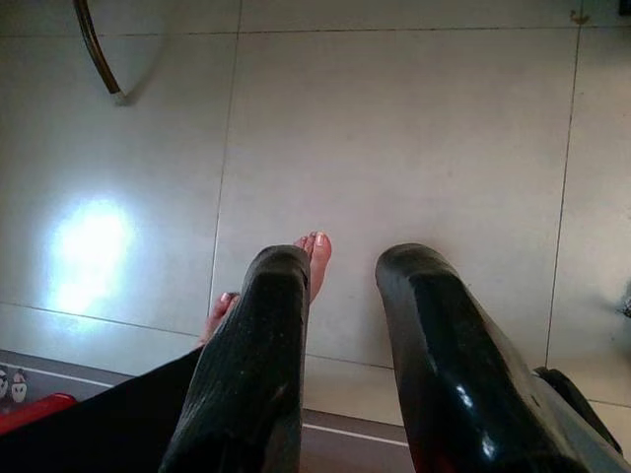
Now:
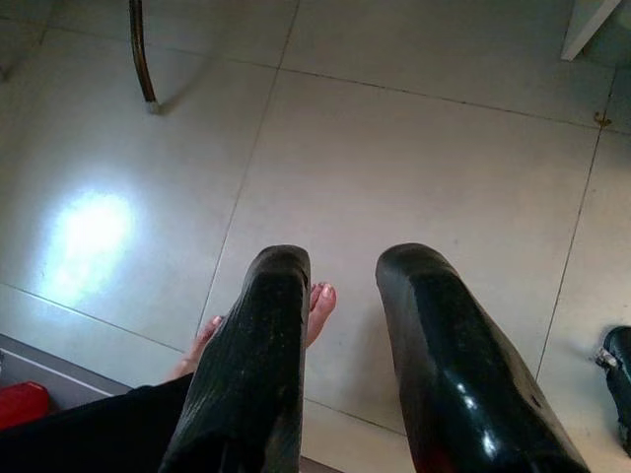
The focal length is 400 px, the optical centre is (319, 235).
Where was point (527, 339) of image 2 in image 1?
[538, 258]
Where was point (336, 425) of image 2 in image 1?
[362, 378]
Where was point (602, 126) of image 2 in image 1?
[581, 24]
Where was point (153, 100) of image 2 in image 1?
[117, 91]
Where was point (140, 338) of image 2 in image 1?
[154, 331]
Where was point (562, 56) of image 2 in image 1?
out of view
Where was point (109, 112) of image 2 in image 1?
[77, 113]
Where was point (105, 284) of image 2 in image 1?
[110, 285]
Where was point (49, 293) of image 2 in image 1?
[57, 304]
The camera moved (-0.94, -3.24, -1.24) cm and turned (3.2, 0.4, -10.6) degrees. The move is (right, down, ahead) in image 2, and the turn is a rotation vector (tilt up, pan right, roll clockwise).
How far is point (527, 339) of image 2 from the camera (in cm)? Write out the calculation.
In image 1: (538, 258)
Lens distortion: small
Corrected for the turn = (538, 258) rotated by (-3.2, -0.4, 10.6) degrees = (526, 320)
Shift in y = 320 − 339 = -19 px
Pixels from centre = 320 − 235 = 85 px
Depth = (focal length × move down − pixels from centre × move ahead) ÷ shift = (400 × (-3.24) − 85 × (-1.24)) ÷ (-19) = (-1296 − (-105.4)) ÷ (-19) = -1190.6 ÷ (-19) = 62.7 cm
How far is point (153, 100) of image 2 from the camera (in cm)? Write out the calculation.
In image 1: (117, 91)
Lens distortion: small
Corrected for the turn = (117, 91) rotated by (-3.2, -0.4, 10.6) degrees = (145, 81)
Shift in y = 81 − 100 = -19 px
Pixels from centre = 81 − 235 = -154 px
Depth = (focal length × move down − pixels from centre × move ahead) ÷ shift = (400 × (-3.24) − (-154) × (-1.24)) ÷ (-19) = (-1296 − 190.96) ÷ (-19) = -1486.96 ÷ (-19) = 78.3 cm
